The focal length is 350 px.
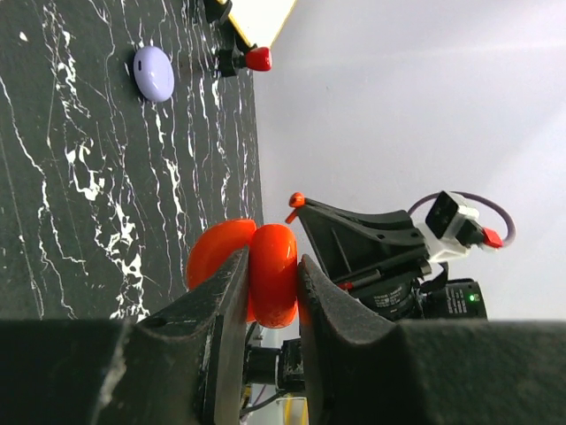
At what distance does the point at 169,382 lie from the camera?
0.052 metres

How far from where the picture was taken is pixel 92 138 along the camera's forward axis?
0.845 ft

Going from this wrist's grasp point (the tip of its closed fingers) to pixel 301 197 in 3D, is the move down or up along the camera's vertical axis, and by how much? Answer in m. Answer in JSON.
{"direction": "up", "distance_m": 0.035}

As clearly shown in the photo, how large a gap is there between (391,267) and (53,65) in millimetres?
313

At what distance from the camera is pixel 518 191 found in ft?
2.335

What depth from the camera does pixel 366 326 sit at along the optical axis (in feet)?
0.238

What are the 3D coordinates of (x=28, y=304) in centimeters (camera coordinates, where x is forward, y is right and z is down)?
(20.2, -14.6, 5.3)

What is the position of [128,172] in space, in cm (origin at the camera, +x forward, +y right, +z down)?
(30.0, -12.9, -3.7)

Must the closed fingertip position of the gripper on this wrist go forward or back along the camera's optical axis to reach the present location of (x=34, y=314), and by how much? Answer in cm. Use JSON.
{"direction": "forward", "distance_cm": 5.7}

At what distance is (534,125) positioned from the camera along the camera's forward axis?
67.7 cm

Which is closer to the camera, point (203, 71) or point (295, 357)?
point (203, 71)

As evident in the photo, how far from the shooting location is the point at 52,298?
0.219m

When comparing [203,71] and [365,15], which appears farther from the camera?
[365,15]

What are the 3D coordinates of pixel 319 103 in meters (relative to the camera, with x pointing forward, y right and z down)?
(0.748, 0.093, -0.241)

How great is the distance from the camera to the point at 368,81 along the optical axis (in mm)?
719

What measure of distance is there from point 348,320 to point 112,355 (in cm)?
5.4

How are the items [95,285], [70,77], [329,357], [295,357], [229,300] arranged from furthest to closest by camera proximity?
1. [295,357]
2. [95,285]
3. [70,77]
4. [229,300]
5. [329,357]

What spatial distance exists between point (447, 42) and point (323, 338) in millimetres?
779

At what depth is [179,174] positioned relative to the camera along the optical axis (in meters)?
0.393

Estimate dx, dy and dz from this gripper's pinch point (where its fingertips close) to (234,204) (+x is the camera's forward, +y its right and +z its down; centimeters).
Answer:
(44.5, -7.0, -3.6)

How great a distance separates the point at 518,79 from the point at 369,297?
0.606 m

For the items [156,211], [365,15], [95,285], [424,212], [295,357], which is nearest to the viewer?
[95,285]

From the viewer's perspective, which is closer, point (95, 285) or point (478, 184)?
point (95, 285)

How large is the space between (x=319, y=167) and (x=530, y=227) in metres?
0.462

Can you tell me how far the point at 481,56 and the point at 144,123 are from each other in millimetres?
665

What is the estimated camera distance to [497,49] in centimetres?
66.0

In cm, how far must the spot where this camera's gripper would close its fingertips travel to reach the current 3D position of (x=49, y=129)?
17.5
